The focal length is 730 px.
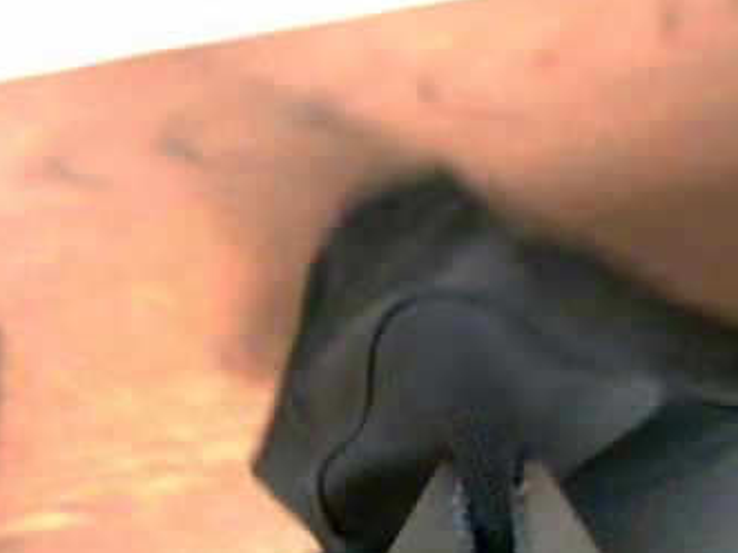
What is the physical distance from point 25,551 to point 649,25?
641mm

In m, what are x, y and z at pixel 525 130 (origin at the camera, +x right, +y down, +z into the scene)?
(0.134, -0.125, 0.602)

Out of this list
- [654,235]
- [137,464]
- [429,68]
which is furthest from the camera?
[429,68]

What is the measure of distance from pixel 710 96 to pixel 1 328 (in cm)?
59.6

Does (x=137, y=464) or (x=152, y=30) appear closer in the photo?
(x=137, y=464)

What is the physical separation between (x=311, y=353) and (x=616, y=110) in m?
0.338

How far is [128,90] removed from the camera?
0.619 metres

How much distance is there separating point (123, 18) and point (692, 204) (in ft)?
1.556

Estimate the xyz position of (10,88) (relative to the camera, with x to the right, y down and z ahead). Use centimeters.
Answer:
(-27.9, -15.1, 62.0)

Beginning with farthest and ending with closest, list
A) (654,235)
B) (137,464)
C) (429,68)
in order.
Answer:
(429,68) → (654,235) → (137,464)

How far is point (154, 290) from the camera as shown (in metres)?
0.553

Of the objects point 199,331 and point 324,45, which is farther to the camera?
point 324,45

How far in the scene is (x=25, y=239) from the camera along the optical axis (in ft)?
1.870

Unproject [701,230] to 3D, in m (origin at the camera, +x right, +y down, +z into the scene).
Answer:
(0.275, -0.037, 0.562)

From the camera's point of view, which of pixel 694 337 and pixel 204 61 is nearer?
pixel 694 337

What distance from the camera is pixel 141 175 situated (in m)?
0.589

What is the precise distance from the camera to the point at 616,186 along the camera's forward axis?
579mm

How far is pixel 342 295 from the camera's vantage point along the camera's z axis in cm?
52.2

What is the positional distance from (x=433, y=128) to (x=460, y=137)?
24mm

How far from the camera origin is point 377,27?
25.36 inches

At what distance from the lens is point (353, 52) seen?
63.3 cm

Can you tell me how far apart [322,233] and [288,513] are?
0.663 feet

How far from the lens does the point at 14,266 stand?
1.842 feet
